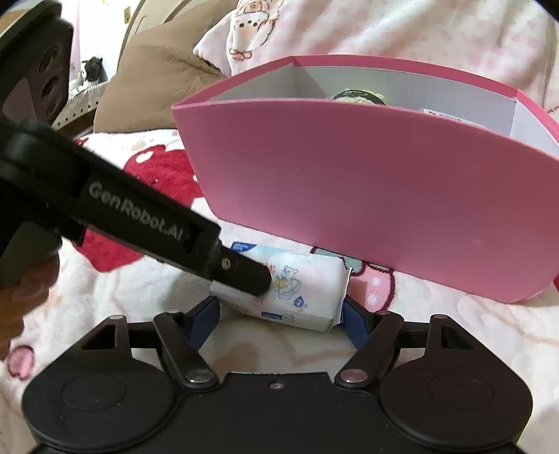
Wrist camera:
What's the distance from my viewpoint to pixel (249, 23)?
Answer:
About 28.3 cm.
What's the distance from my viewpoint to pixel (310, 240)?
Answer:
About 17.8 cm.
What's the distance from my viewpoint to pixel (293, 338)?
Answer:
About 14.0 cm.
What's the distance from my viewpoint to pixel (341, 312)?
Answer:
About 11.7 cm.
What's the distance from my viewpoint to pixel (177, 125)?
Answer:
About 15.9 cm.
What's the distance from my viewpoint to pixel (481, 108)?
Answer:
About 18.3 cm.
